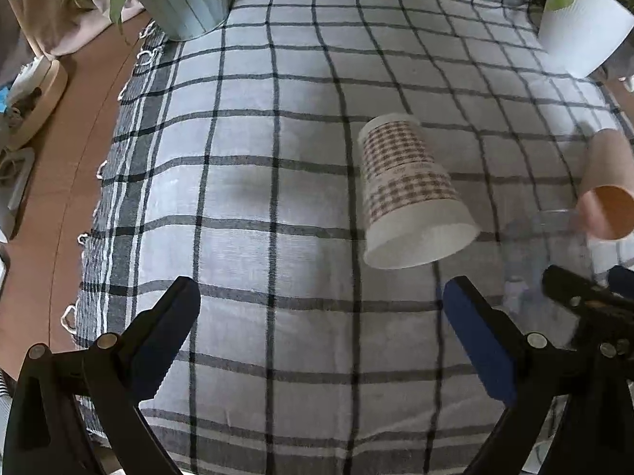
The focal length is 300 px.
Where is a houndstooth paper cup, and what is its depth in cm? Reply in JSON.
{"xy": [416, 219], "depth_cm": 15.0}
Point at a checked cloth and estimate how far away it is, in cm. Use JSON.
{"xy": [320, 371], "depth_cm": 17.6}
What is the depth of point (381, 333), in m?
0.185
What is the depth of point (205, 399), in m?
0.165
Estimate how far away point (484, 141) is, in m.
0.244
